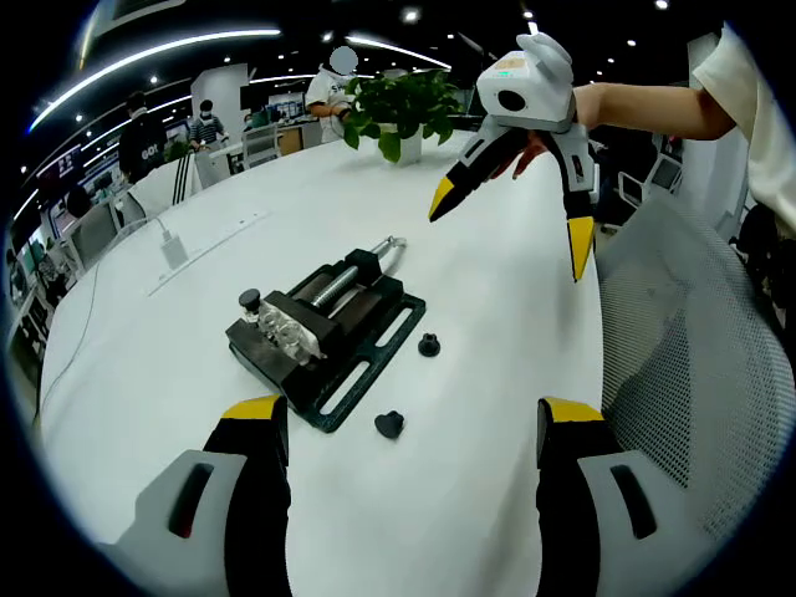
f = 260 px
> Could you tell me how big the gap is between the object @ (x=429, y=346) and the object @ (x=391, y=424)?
59 millimeters
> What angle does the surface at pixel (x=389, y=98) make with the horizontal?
69°
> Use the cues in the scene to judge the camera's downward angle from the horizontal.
42°
